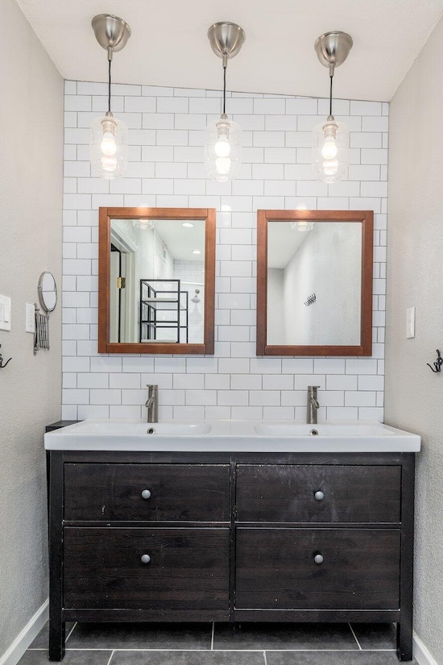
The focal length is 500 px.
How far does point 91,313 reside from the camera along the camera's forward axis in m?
2.50

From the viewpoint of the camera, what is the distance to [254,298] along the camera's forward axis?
2.49 metres

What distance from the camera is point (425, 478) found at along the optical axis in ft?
6.37

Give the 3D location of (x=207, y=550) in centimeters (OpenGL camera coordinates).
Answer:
(-5, -85, -192)

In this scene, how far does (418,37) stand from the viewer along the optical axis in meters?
2.05

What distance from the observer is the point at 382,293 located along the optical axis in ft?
8.13

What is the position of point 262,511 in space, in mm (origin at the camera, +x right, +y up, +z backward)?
(162, -699, -1926)

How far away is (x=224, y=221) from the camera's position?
2.50 meters

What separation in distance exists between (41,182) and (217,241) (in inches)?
33.0

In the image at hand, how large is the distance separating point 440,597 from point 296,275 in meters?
1.49

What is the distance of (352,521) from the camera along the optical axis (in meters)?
1.92

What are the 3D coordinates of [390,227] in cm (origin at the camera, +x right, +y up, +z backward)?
(82, 51, -244)

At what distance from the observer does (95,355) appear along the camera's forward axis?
2.49 meters

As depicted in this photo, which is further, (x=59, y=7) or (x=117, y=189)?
(x=117, y=189)

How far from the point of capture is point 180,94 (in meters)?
2.53

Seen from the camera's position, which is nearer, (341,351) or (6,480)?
(6,480)

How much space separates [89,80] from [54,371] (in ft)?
4.70

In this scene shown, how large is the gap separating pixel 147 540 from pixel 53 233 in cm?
144

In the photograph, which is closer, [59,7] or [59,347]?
[59,7]

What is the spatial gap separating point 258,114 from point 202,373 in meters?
1.32

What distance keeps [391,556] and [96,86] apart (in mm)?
2524
